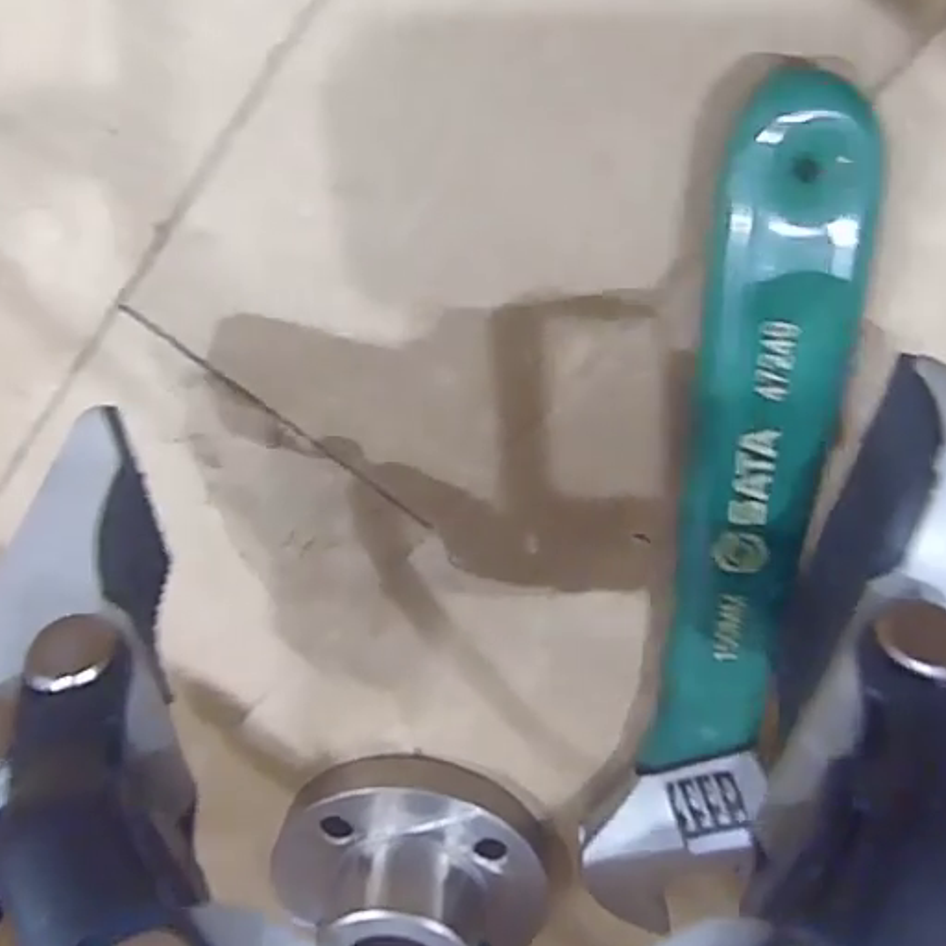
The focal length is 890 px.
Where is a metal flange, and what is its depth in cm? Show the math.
Pixel: (412, 865)
Opposite edges: (285, 822), (547, 909)
Apparent size = √((547 - 285)² + (909 - 822)²) = 276 px
Physical size ≈ 5.4 cm
Distance = focal length · physical size / apparent size = 890 · 5.4 / 276 = 17.4 cm
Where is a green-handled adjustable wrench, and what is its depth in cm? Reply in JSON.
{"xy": [799, 194], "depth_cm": 11.1}
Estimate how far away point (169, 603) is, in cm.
16.3
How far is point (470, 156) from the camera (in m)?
0.124
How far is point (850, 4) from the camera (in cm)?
10.9
